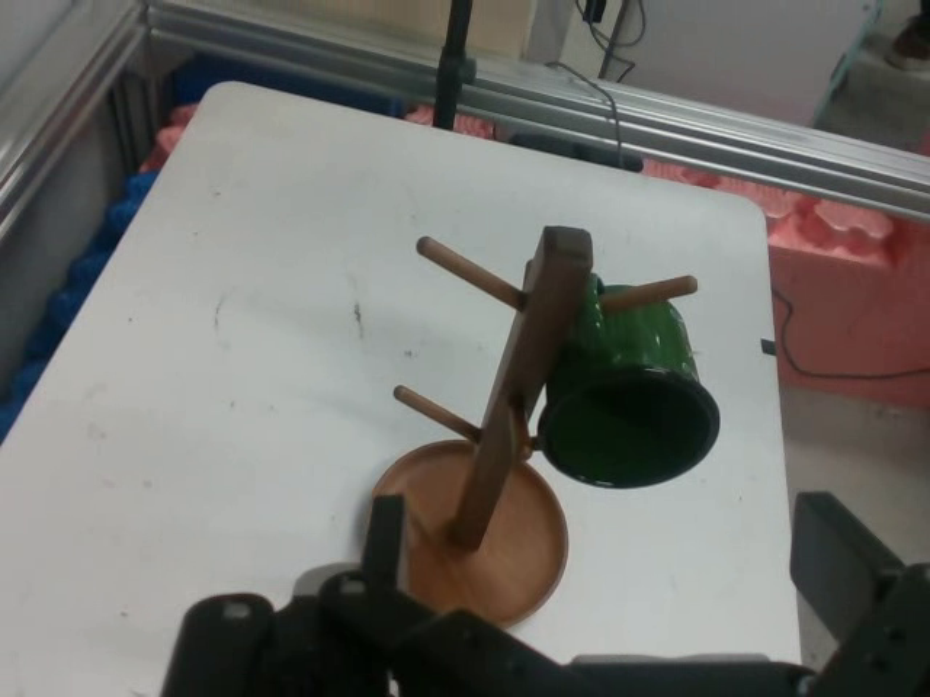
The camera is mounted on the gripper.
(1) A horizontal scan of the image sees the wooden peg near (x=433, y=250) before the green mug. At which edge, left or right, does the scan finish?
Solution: right
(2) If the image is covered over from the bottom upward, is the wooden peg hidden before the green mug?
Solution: no
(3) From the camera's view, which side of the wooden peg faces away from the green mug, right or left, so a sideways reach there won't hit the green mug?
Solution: left
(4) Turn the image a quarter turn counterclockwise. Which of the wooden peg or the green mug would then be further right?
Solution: the green mug
